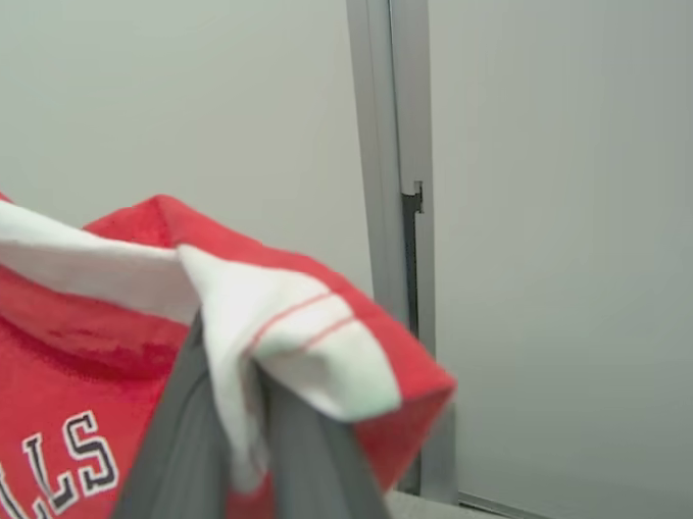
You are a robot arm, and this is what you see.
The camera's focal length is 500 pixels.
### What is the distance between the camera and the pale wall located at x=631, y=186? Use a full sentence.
From the lens, the pale wall located at x=631, y=186 is about 46.1 centimeters away.

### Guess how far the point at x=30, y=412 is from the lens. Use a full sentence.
Measured from the camera, the point at x=30, y=412 is 12.7 centimeters away.

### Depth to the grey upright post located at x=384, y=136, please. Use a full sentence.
The distance from the camera to the grey upright post located at x=384, y=136 is 49.5 centimeters.

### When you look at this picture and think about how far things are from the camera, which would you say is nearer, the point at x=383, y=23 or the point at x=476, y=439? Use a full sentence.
Measured from the camera, the closer of the point at x=383, y=23 and the point at x=476, y=439 is the point at x=383, y=23.

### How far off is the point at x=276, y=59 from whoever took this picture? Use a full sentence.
The camera sees the point at x=276, y=59 at a depth of 48.3 centimeters.

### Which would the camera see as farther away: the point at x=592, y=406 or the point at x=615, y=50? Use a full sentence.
In this photo, of the point at x=592, y=406 and the point at x=615, y=50, the more distant one is the point at x=592, y=406.

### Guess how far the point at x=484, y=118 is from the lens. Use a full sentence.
Measured from the camera, the point at x=484, y=118 is 46.4 centimeters away.

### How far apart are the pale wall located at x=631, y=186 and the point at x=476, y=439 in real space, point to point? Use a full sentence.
The straight-line distance between the pale wall located at x=631, y=186 and the point at x=476, y=439 is 34.2 centimeters.

